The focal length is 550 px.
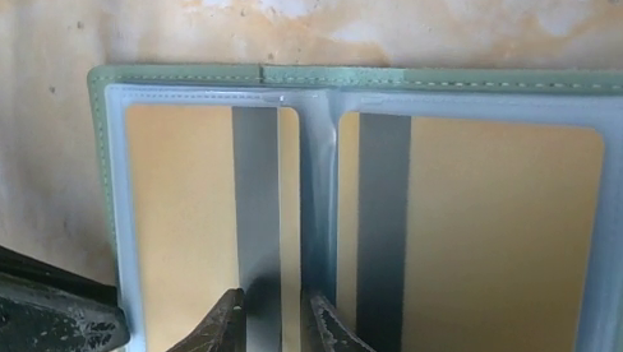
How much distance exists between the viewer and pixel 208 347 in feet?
0.318

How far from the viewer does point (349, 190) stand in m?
0.149

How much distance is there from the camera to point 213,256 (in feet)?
0.538

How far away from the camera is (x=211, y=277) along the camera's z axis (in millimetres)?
164

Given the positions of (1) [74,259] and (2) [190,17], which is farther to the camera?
(1) [74,259]

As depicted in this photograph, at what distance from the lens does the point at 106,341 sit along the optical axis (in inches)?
6.66

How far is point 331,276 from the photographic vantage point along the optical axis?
0.529 feet

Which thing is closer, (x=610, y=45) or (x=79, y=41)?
(x=610, y=45)

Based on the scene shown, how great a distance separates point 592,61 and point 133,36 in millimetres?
123

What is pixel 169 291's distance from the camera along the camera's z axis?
169 mm

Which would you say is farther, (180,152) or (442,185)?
(180,152)

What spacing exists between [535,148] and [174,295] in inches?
4.35

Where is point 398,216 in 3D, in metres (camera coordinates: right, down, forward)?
(0.023, 0.011, 0.145)

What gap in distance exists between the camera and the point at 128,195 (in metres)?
0.172

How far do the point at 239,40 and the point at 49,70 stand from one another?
78mm

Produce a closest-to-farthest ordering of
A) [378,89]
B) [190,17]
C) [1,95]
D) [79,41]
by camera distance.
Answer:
[378,89] < [190,17] < [79,41] < [1,95]

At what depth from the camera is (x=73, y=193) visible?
0.625ft

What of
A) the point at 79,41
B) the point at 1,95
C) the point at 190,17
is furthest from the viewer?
the point at 1,95

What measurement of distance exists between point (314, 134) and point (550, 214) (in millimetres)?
62

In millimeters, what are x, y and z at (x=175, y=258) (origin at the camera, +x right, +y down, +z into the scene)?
(-42, 26, 168)

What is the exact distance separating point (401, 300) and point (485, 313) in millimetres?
22

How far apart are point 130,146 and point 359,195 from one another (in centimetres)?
7.4

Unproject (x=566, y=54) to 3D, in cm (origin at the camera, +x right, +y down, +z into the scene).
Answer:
(5.1, -2.4, 11.5)
